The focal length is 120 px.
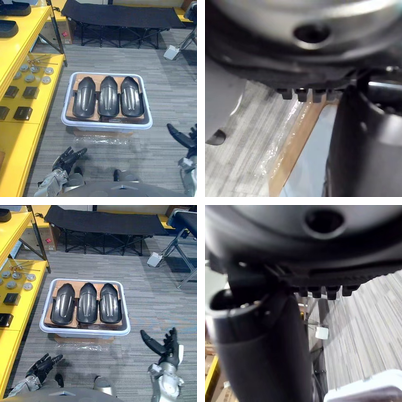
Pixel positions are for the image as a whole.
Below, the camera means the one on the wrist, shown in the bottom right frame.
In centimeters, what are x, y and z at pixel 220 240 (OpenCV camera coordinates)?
(-3.1, -2.4, 5.0)

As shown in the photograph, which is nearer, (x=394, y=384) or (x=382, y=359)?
(x=394, y=384)

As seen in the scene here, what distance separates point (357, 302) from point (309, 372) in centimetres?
109.8

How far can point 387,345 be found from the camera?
75.6cm

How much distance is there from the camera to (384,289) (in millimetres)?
825

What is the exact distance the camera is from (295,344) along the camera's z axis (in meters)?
0.067

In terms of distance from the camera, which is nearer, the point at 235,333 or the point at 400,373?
the point at 235,333

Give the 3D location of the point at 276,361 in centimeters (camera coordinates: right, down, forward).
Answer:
(-1.3, 2.7, 5.9)

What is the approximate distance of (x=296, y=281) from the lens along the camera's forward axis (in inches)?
2.55

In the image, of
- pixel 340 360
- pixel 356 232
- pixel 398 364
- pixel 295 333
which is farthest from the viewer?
pixel 340 360

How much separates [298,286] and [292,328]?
2.3 centimetres

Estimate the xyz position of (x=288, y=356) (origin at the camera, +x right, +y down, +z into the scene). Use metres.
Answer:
(-0.007, 0.027, 0.064)

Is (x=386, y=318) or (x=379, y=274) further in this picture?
(x=386, y=318)

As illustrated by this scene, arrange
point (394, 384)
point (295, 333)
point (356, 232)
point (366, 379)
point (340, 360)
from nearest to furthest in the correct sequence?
point (356, 232)
point (295, 333)
point (394, 384)
point (366, 379)
point (340, 360)

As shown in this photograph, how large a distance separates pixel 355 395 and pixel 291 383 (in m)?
0.304

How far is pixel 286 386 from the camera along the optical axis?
0.065 meters

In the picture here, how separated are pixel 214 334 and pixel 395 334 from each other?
90.6 centimetres

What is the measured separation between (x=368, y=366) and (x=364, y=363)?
0.112 ft

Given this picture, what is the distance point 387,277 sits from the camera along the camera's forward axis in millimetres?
811

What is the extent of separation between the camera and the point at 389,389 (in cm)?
21.0

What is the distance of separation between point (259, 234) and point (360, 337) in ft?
3.629

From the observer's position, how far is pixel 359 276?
6.1 cm

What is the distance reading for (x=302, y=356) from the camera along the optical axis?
0.238 feet
